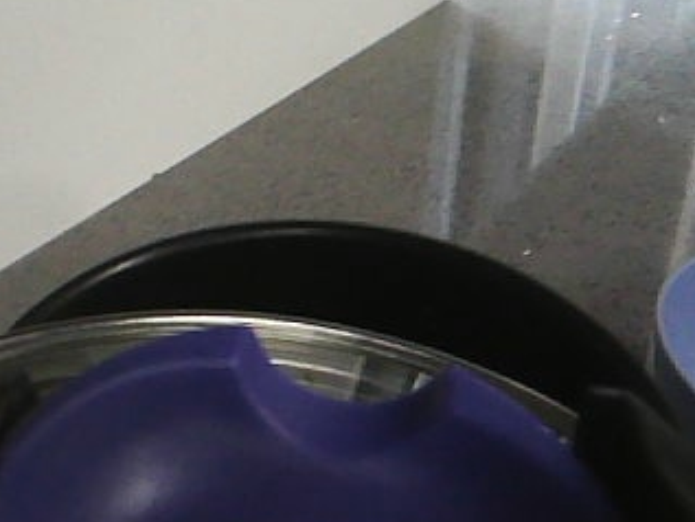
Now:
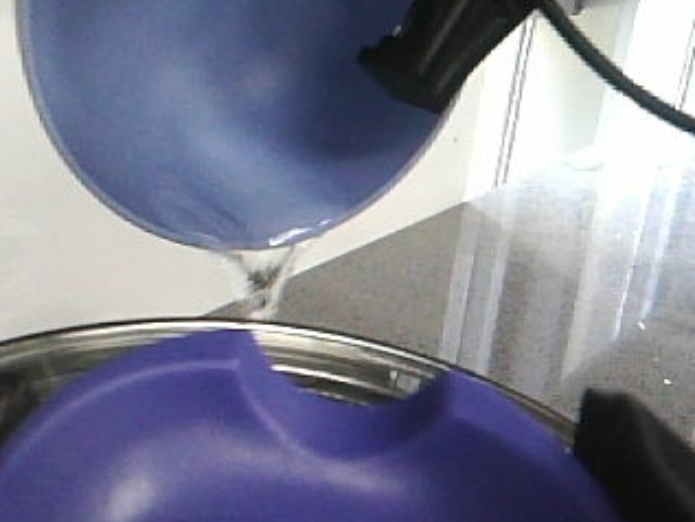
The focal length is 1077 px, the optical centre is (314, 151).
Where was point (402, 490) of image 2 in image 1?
moved
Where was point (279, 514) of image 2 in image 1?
moved
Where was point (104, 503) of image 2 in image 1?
moved
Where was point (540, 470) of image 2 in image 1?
on the gripper
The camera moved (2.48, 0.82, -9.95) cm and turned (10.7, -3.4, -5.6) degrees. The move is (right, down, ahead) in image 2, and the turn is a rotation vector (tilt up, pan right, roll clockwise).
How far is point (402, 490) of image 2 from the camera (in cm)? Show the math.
In image 1: it moved, so can't triangulate
Estimated depth ≈ 9.4 cm
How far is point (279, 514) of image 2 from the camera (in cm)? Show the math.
In image 1: it moved, so can't triangulate
Estimated depth ≈ 9.2 cm
